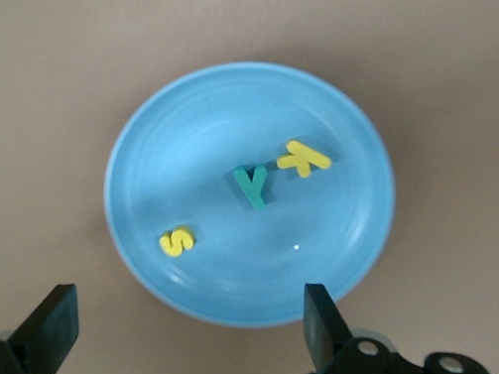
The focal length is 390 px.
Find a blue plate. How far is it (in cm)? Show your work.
Position in the image: (227, 117)
Edges: (122, 257), (375, 130)
Size in the image = √((375 − 122)² + (257 − 130)²) = 283 px
Real size ≈ 19.7 cm
Depth = focal length × real size ÷ size in the image = 390 × 19.7 ÷ 283 = 27.1 cm
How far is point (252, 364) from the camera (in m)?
0.335
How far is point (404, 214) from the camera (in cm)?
29.2
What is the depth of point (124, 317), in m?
0.327
